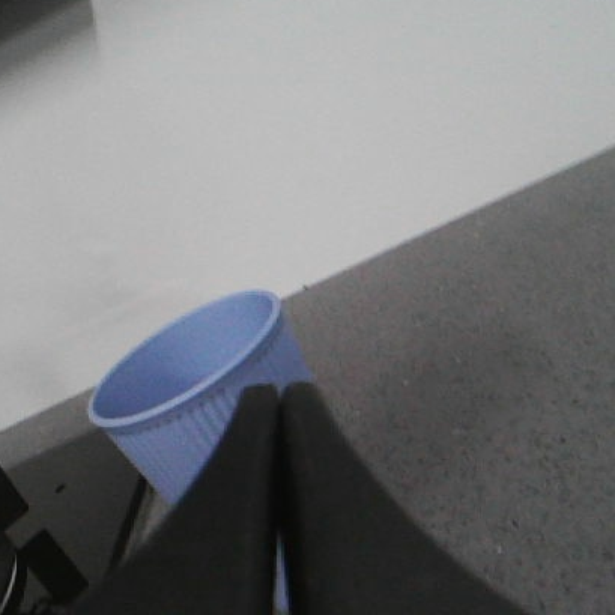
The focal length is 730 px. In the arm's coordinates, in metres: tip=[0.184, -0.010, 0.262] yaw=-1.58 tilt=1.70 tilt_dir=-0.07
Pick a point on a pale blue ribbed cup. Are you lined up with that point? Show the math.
Pale blue ribbed cup: at (194, 391)
Spot straight below the gripper: below the picture
Error right in the picture ≈ -0.050 m
Error up in the picture ≈ 0.124 m
Picture right, in the arm's axes = (cos(yaw), sin(yaw)) = (cos(-1.58), sin(-1.58)) = (-0.009, -1.000)
Picture up, in the arm's axes = (-sin(yaw), cos(yaw)) = (1.000, -0.009)
Move = error right × picture right + error up × picture up = -0.050 × (-0.009, -1.000) + 0.124 × (1.000, -0.009) = (0.124, 0.049) m
Target = tip + move = (0.184, -0.010) + (0.124, 0.049) = (0.308, 0.039) m
Length of the move = √(0.124² + 0.049²) = 0.133 m
Lined up (within 0.02 m)? 0.133 ≥ 0.02, so no
